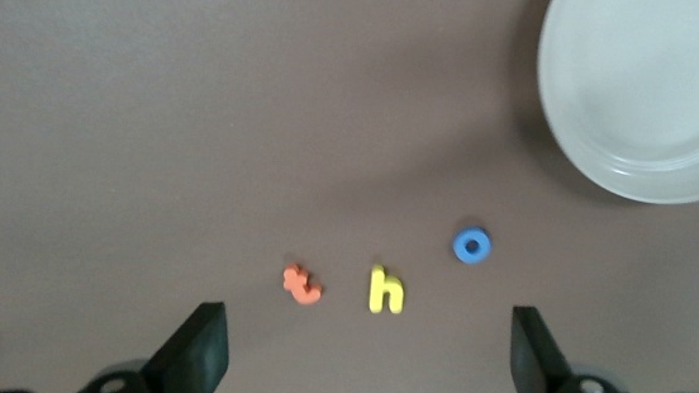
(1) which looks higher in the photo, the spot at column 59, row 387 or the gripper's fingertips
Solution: The gripper's fingertips.
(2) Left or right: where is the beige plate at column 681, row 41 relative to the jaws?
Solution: Right.
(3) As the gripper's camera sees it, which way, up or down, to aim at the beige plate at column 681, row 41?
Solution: Up.
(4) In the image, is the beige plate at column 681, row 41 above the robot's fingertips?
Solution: Yes.
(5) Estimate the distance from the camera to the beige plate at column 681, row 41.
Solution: Roughly 12.6 in.
